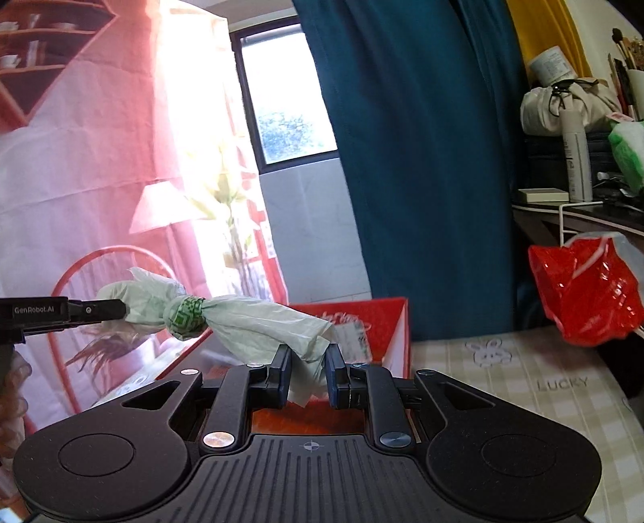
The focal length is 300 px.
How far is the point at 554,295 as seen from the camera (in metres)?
0.267

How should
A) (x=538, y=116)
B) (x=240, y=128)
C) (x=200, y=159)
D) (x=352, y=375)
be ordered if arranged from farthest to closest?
1. (x=240, y=128)
2. (x=200, y=159)
3. (x=538, y=116)
4. (x=352, y=375)

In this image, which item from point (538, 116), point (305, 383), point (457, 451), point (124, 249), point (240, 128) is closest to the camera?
point (457, 451)

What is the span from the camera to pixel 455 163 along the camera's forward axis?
1.320ft

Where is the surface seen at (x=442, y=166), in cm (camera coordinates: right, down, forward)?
(21.1, -18.2, 41.4)

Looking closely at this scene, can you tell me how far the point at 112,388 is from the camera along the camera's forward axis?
1.841 ft

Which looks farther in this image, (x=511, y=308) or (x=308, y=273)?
(x=308, y=273)

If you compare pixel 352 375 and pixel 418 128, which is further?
pixel 418 128

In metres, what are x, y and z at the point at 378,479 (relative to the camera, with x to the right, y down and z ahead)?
(0.013, 0.036, 0.045)

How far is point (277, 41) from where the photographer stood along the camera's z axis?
180.3 centimetres

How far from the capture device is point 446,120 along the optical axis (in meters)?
0.379

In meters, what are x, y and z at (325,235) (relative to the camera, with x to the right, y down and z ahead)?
(0.115, -0.338, 2.139)

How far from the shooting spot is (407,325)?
364 millimetres

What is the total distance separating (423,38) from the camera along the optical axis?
1.080ft

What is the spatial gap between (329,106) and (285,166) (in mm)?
1696

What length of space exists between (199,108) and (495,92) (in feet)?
2.839

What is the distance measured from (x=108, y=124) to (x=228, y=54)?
0.696 m

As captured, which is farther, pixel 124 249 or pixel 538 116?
pixel 124 249

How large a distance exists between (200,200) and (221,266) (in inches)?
8.73

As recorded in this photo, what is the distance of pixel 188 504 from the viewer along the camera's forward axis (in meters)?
0.037

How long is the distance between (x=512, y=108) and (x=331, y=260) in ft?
5.835

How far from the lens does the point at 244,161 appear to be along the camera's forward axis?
3.477 ft

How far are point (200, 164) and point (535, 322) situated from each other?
3.289 feet
